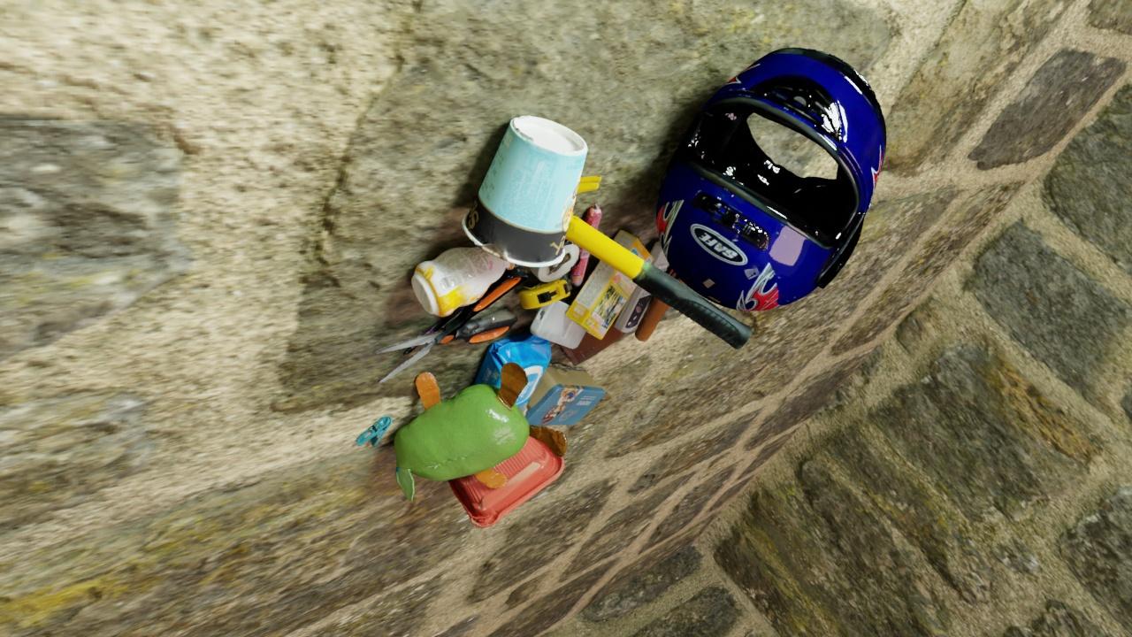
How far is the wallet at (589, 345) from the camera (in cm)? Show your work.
Edges: (566, 358), (616, 327)
Physical span across the view ~ 8.8 cm
Apparent span = sqrt((616 - 566)**2 + (358 - 327)**2) = 59 px
Focal length ~ 810 px
Distance = focal length * physical span / apparent span = 810 * 8.8 / 59 = 120.8 cm
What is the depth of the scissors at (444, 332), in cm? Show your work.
Edges: (379, 353), (518, 268)
Physical span across the view ~ 19.5 cm
Apparent span = sqrt((518 - 379)**2 + (353 - 268)**2) = 163 px
Distance = focal length * physical span / apparent span = 810 * 19.5 / 163 = 96.9 cm
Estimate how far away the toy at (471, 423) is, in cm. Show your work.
Edges: (395, 436), (531, 435)
Physical span across the view ~ 18.3 cm
Apparent span = sqrt((531 - 395)**2 + (436 - 435)**2) = 136 px
Distance = focal length * physical span / apparent span = 810 * 18.3 / 136 = 109.0 cm
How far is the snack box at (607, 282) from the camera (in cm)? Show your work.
Edges: (642, 244), (585, 330)
Physical span across the view ~ 14.2 cm
Apparent span = sqrt((642 - 585)**2 + (330 - 244)**2) = 103 px
Distance = focal length * physical span / apparent span = 810 * 14.2 / 103 = 111.7 cm
